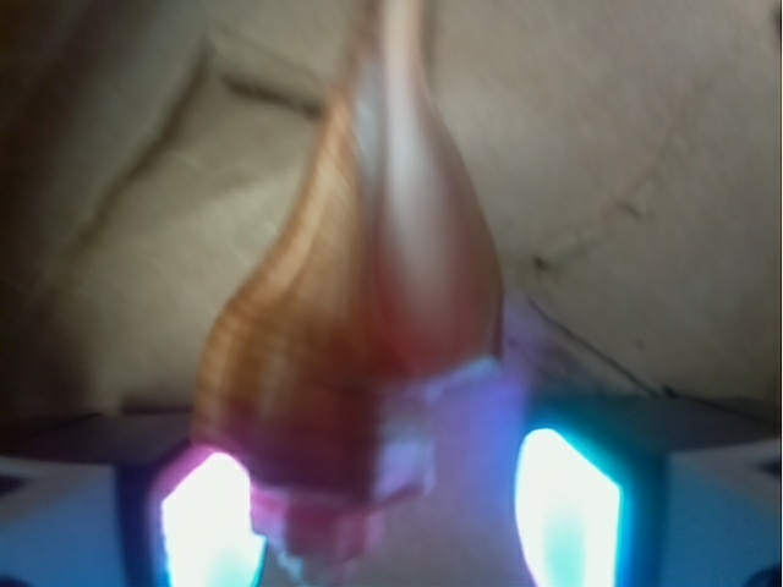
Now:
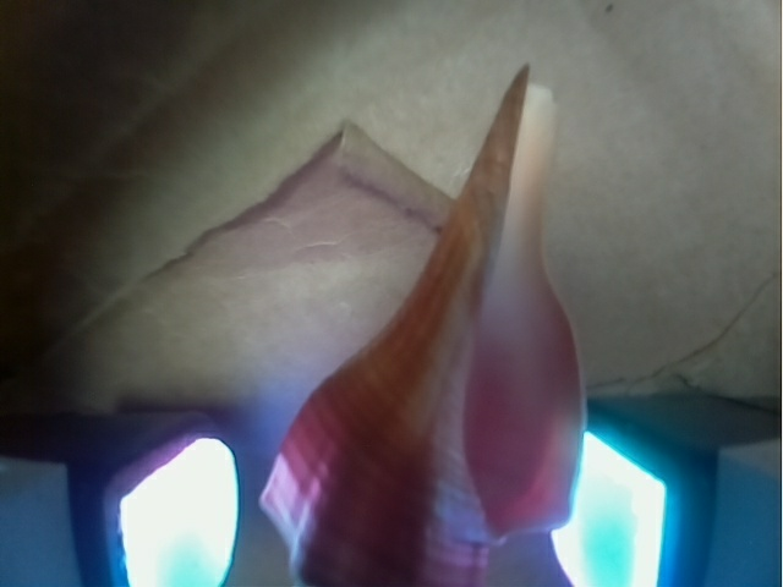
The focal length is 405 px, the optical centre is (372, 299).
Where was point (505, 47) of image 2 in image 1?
out of view
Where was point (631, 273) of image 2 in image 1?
[550, 117]
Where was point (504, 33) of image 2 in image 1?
out of view
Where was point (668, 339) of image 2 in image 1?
[605, 175]
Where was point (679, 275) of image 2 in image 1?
[598, 107]
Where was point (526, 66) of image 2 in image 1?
out of view
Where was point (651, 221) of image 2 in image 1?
[555, 60]
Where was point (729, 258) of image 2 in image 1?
[644, 77]
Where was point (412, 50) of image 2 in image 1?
out of view
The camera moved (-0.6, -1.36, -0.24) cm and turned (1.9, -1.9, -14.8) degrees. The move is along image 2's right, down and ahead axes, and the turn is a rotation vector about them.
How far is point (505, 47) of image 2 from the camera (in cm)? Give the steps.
Same point in image 1: out of view, so can't triangulate
Depth by eye ~ 6.1 cm
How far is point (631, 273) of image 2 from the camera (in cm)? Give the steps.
Same point in image 1: (550, 117)
Lens distortion: too large to triangulate
Depth by eye ~ 6.3 cm
